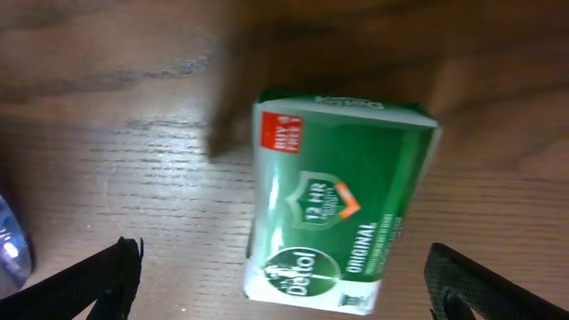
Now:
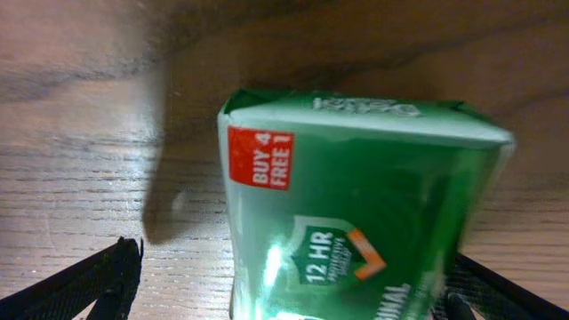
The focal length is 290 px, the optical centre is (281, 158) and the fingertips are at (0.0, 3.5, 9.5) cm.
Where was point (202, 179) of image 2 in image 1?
[232, 153]
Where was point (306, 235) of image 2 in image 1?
[308, 185]
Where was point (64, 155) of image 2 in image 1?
[128, 132]
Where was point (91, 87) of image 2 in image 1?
[156, 83]
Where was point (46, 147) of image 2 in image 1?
[116, 125]
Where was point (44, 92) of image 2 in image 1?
[122, 85]
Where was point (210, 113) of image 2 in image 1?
[243, 104]
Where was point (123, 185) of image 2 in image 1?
[170, 156]
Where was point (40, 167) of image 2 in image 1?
[108, 141]
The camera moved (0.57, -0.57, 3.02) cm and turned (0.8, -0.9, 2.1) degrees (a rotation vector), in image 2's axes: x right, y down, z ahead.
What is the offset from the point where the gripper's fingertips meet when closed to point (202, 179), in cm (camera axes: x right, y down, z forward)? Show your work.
Match in image 1: (232, 153)
Lens distortion: small
Without the rotation = (232, 153) rotated by (-0.8, 0.9, -2.1) degrees = (237, 159)
Disparity in x = 237 − 202 = 35 px
Pixels from centre = 237 − 281 = -44 px
Depth = (focal length × move right − pixels from centre × move ahead) ÷ disparity = (290 × 0.57 − (-44) × 3.02) ÷ 35 = (165.3 − (-132.88)) ÷ 35 = 298.18 ÷ 35 = 8.5 cm
Right of the camera = (x − centre x) × depth ÷ focal length = (202 − 281) × 8.5 ÷ 290 = -2.3 cm
Down from the camera = (y − centre y) × depth ÷ focal length = (179 − 158) × 8.5 ÷ 290 = 0.6 cm
Offset = (right, down, depth) − fingertips = (-2.3, 0.6, 8.5) − (0.0, 3.5, 9.5) = (-2.3, -2.9, -1.0) cm
Between the fingers? no
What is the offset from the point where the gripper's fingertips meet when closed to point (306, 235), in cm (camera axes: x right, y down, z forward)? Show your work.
Match in image 1: (308, 185)
Lens distortion: small
Without the rotation = (308, 185) rotated by (-0.8, 0.9, -2.1) degrees = (314, 188)
Disparity in y = 188 − 235 = -47 px
Pixels from centre = 188 − 158 = 30 px
Depth = (focal length × move down − pixels from centre × move ahead) ÷ disparity = (290 × (-0.57) − 30 × 3.02) ÷ (-47) = (-165.3 − 90.6) ÷ (-47) = -255.9 ÷ (-47) = 5.4 cm
Right of the camera = (x − centre x) × depth ÷ focal length = (306 − 281) × 5.4 ÷ 290 = 0.5 cm
Down from the camera = (y − centre y) × depth ÷ focal length = (235 − 158) × 5.4 ÷ 290 = 1.4 cm
Offset = (right, down, depth) − fingertips = (0.5, 1.4, 5.4) − (0.0, 3.5, 9.5) = (0.5, -2.1, -4.1) cm
Between the fingers? no
